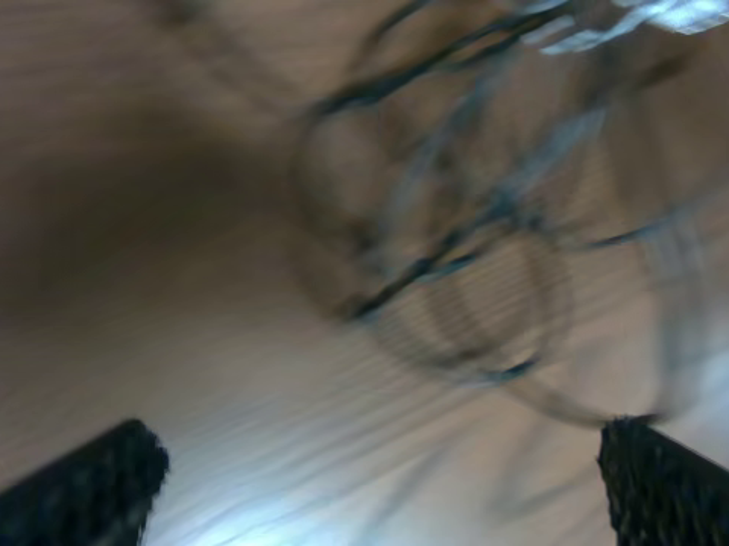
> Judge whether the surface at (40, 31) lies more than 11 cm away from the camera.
yes
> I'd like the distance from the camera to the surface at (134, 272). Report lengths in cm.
That's 21.1 cm.
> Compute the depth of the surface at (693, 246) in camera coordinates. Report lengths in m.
Close to 0.329 m.
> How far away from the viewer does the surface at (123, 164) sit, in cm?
The depth is 21.8 cm.
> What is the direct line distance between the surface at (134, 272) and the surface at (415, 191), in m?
I'd say 0.142 m.
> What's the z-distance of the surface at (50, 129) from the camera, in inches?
The depth is 8.3 in.
